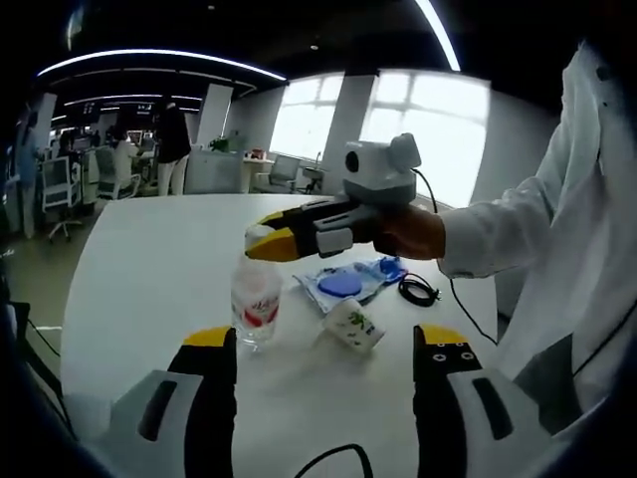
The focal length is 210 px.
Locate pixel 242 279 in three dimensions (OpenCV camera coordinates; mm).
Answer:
(-87, 45, 207)

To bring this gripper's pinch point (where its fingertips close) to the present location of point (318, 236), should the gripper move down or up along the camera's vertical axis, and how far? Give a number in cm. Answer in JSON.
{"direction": "up", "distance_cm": 5.1}

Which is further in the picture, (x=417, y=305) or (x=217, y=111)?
(x=217, y=111)

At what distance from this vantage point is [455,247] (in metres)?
0.205

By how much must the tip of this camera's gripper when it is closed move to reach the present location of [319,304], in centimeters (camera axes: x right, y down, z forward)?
(-0.6, 7.2, 24.6)

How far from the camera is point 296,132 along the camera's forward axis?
148.72 inches

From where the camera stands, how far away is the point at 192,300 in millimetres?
297

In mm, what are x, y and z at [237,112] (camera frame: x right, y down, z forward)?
(-2691, -3843, 5226)

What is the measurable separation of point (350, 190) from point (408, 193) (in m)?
0.066

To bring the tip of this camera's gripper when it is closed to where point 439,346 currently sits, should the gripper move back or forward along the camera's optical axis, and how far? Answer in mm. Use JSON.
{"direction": "back", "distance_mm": 45}

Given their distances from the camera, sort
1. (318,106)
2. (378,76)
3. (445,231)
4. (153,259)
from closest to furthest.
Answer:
(445,231), (153,259), (378,76), (318,106)

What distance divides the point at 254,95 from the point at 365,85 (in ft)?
12.022

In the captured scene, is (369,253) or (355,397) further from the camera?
(369,253)

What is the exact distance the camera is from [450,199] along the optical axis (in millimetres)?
2150

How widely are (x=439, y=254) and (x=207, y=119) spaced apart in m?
6.104

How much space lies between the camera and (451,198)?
2.139 metres

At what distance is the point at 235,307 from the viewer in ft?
0.726

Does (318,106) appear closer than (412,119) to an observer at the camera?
No

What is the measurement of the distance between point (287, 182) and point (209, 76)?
3.743 meters

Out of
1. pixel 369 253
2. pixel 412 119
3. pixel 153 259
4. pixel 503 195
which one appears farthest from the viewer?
pixel 412 119

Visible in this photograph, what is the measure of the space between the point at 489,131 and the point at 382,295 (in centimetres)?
251.5

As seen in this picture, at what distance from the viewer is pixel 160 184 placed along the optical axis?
1.887 m

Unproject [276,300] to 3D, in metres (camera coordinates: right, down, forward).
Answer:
(-0.056, 0.073, 0.231)

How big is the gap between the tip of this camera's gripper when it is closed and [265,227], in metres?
0.117

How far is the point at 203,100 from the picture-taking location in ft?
13.258

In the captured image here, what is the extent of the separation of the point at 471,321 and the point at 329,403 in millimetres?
434

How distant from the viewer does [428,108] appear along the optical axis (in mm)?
2119
